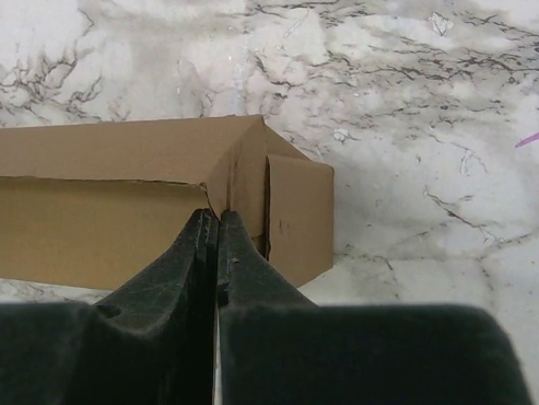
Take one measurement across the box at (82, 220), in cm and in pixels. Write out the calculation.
Real size ≈ 7.1 cm
Edges: (81, 125), (84, 285)
Apparent size = √((84 - 81)² + (285 - 125)²) = 160 px
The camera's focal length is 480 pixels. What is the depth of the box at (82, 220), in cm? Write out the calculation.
Distance = focal length · real size / apparent size = 480 · 7.1 / 160 = 21.3 cm
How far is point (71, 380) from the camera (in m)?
0.03
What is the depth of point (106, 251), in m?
0.20
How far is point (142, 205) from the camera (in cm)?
19.6
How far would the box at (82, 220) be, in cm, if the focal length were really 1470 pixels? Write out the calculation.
Distance = focal length · real size / apparent size = 1470 · 7.1 / 160 = 65.2 cm
